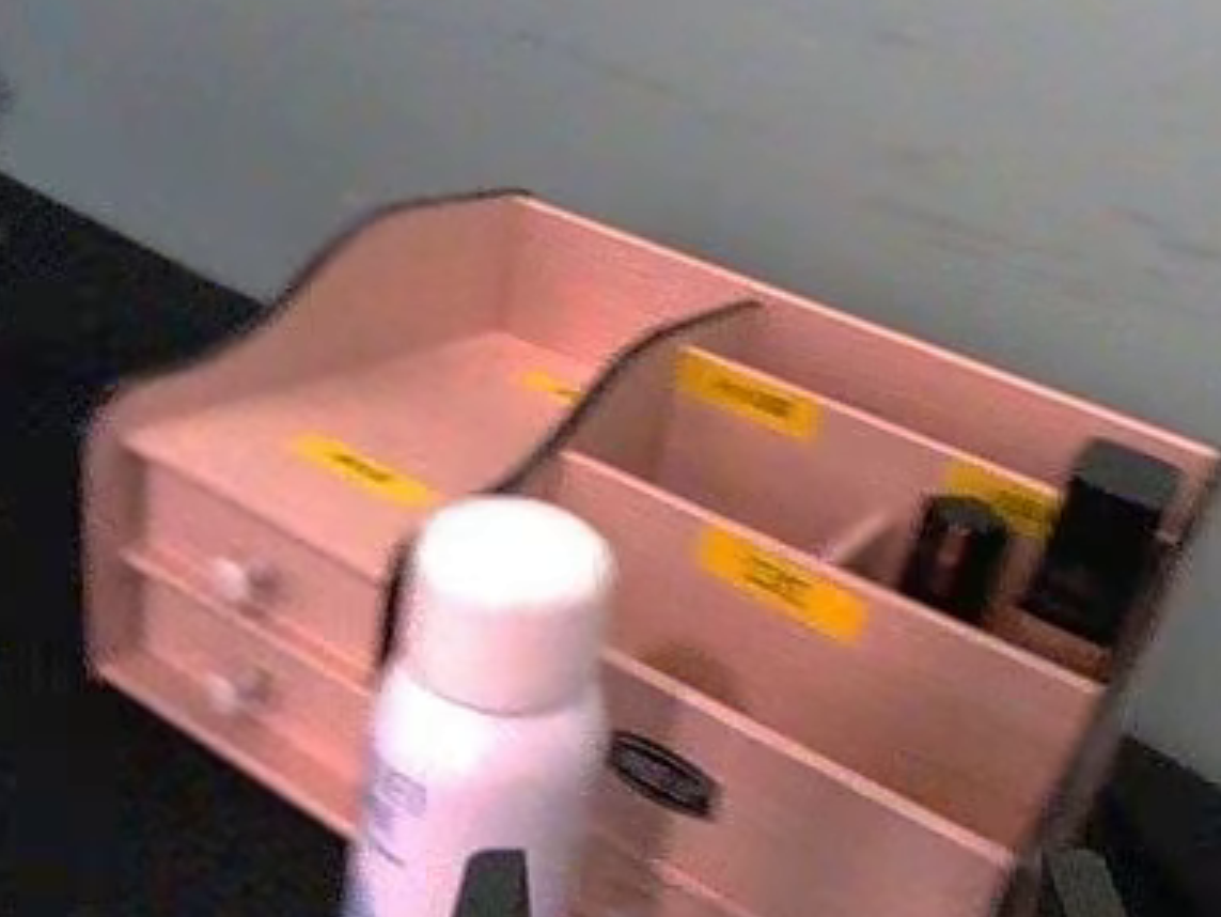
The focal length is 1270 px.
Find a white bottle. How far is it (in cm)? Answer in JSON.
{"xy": [488, 729], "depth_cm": 22.1}
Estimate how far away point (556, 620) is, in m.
0.217
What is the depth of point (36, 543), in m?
0.446
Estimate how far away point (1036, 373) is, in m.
0.479
